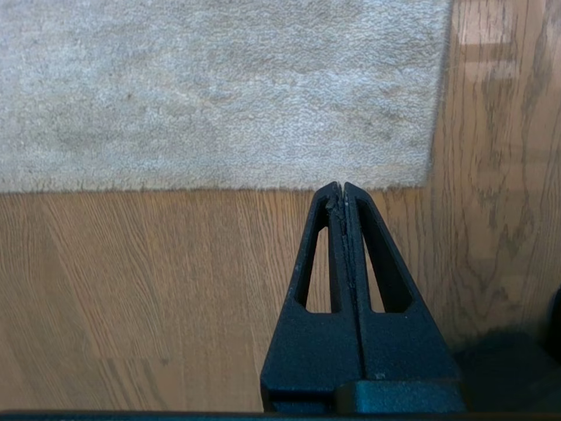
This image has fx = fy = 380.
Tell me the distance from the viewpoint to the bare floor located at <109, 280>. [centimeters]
56.3
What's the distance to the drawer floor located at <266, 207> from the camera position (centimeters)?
not visible
